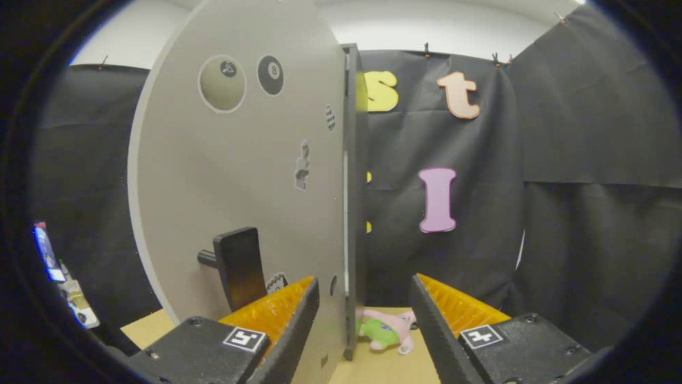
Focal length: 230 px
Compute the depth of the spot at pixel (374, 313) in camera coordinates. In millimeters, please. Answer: About 601 mm.
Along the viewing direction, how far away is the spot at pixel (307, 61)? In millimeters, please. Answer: About 277 mm.
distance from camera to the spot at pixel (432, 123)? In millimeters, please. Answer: About 925 mm.
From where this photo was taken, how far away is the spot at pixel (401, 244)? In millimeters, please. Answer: About 984 mm.
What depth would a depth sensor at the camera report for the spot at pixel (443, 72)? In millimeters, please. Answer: About 890 mm.
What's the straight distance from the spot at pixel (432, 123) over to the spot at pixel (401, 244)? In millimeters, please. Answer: About 655 mm.
